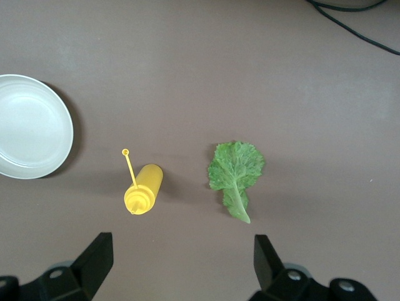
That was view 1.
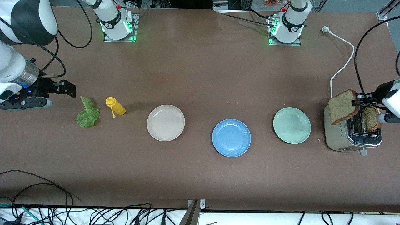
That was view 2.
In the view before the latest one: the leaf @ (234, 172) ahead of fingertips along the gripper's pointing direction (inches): 13.1
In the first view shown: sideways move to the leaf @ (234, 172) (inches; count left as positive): -3.2
